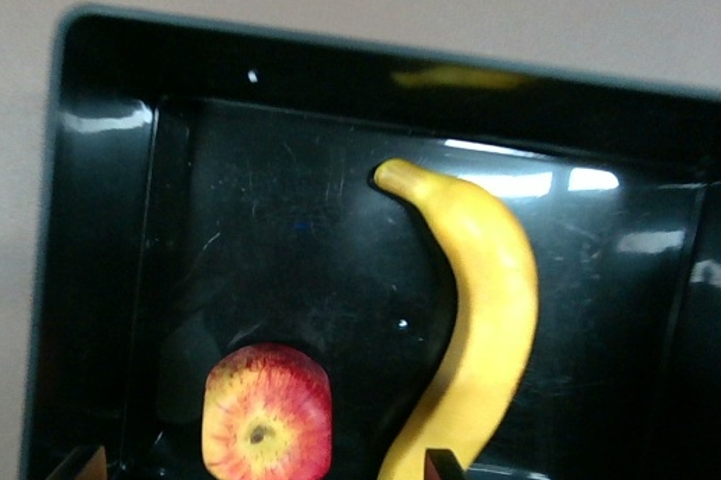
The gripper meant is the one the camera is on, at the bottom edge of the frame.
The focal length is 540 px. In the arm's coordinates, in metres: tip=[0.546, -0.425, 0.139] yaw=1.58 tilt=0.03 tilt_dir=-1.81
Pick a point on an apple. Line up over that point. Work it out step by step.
Apple: pixel (268, 392)
Spot straight below the gripper: (280, 396)
Gap right in the image ≈ -0.005 m
Gap up in the image ≈ 0.002 m
Image right, in the arm's axes = (cos(yaw), sin(yaw)) = (cos(1.58), sin(1.58)) = (-0.009, 1.000)
Image up, in the arm's axes = (-sin(yaw), cos(yaw)) = (-1.000, -0.009)
Move = gap right × image right + gap up × image up = -0.005 × (-0.009, 1.000) + 0.002 × (-1.000, -0.009) = (-0.002, -0.005) m
Target = tip + move = (0.546, -0.425) + (-0.002, -0.005) = (0.544, -0.430) m
Distance to move = √((-0.002)² + (-0.005)²) = 0.005 m
Lined up before moving (within 0.02 m)? 0.005 < 0.02, so yes
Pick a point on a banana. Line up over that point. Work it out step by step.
Banana: pixel (456, 415)
Spot straight below the gripper: (280, 396)
Gap right in the image ≈ 0.086 m
Gap up in the image ≈ -0.019 m
Image right, in the arm's axes = (cos(yaw), sin(yaw)) = (cos(1.58), sin(1.58)) = (-0.009, 1.000)
Image up, in the arm's axes = (-sin(yaw), cos(yaw)) = (-1.000, -0.009)
Move = gap right × image right + gap up × image up = 0.086 × (-0.009, 1.000) + (-0.019) × (-1.000, -0.009) = (0.018, 0.086) m
Target = tip + move = (0.546, -0.425) + (0.018, 0.086) = (0.564, -0.339) m
Distance to move = √(0.018² + 0.086²) = 0.088 m
Lined up before moving (within 0.02 m)? 0.088 ≥ 0.02, so no
